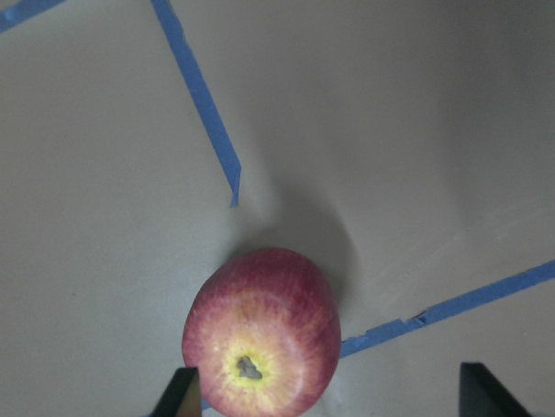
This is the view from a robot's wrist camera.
Can you tell me how I should move the hand, sideways, vertically and forward or back, to get to the red apple? [millimeters]
=> 26 millimeters left, then 7 millimeters up, then 15 millimeters forward
